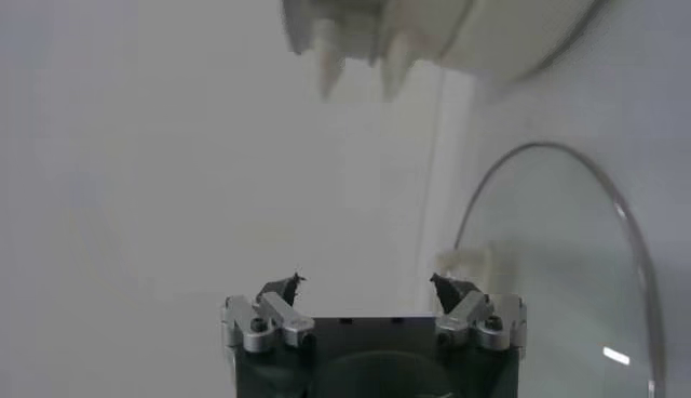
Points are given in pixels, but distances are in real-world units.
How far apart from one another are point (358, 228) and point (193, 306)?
307mm

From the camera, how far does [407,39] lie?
0.27m

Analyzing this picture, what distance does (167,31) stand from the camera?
58.2cm

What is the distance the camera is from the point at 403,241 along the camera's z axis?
0.62 meters

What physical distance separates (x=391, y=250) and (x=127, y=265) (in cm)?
44.3

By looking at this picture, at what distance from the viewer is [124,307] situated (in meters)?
0.59

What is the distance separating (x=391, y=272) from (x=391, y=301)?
0.166ft

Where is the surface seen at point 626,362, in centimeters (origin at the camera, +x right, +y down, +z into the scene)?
(14.8, 8.6, 18.6)

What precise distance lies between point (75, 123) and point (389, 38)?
1.871ft

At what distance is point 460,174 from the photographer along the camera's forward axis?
0.46 m

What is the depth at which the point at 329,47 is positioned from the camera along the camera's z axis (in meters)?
0.28

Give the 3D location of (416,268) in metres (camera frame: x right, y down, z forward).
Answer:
(0.119, 0.118, 0.615)

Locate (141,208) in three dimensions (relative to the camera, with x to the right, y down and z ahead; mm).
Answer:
(-341, 13, 585)

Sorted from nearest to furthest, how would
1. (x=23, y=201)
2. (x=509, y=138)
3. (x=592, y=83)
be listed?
(x=592, y=83)
(x=509, y=138)
(x=23, y=201)

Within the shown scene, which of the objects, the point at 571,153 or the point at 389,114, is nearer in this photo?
the point at 571,153

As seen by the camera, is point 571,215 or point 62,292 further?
point 62,292

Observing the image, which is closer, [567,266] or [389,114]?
[567,266]

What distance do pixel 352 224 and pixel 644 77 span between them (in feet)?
1.48

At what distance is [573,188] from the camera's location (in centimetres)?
24.4

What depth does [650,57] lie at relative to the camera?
0.637ft

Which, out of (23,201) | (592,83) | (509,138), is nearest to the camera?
(592,83)

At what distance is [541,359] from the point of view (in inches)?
10.01

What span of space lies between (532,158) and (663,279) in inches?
5.78
